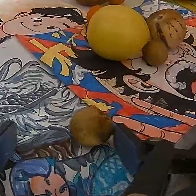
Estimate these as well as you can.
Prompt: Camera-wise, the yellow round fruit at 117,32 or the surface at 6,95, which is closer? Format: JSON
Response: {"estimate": "surface at 6,95"}

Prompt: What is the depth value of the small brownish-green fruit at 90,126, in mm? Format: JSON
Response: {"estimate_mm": 155}

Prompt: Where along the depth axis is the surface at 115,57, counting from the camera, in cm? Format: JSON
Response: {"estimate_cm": 24.2}

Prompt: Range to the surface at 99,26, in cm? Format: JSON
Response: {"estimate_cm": 23.1}

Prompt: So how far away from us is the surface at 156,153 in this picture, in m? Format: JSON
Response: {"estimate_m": 0.088}

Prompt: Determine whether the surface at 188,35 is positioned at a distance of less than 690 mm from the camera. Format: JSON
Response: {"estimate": true}

